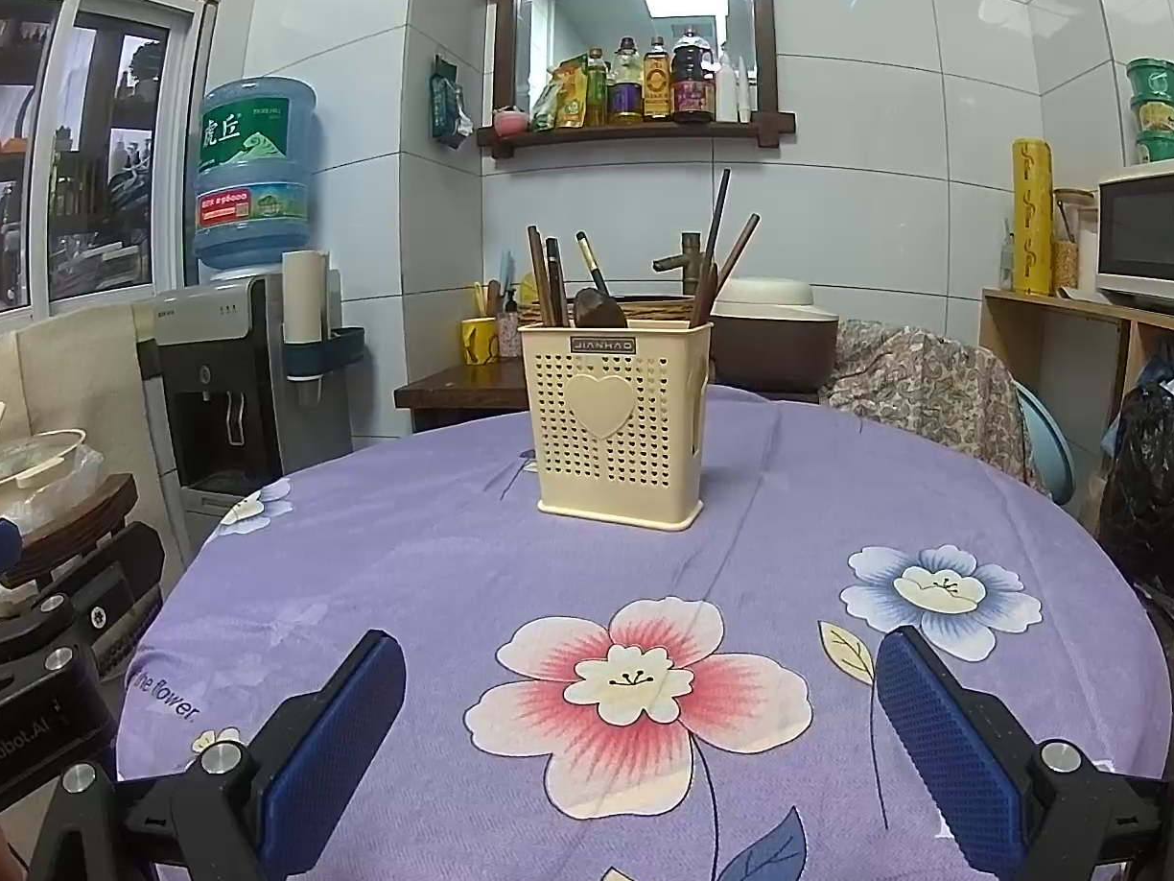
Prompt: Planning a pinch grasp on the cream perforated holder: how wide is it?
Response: roughly 13.5 cm

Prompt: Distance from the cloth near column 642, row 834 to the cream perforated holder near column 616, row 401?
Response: Roughly 30.7 cm in a straight line.

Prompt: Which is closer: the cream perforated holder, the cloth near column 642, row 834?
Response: The cloth is nearer the lens.

